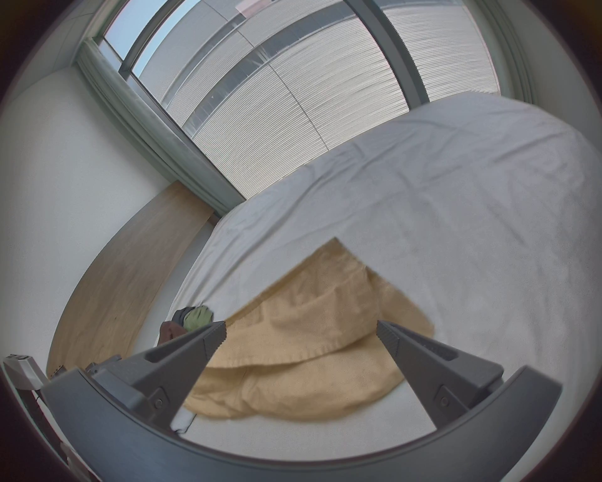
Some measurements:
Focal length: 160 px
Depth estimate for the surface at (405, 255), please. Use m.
It's roughly 0.218 m from the lens.

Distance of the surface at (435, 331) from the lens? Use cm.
I'd say 13.4 cm.

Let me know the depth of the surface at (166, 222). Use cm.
Roughly 86.6 cm from the viewpoint.

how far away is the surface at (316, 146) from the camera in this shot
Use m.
It's roughly 0.927 m from the lens.

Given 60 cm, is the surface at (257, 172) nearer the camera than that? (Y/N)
N.

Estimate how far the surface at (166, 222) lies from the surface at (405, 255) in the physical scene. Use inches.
About 48.0 in.

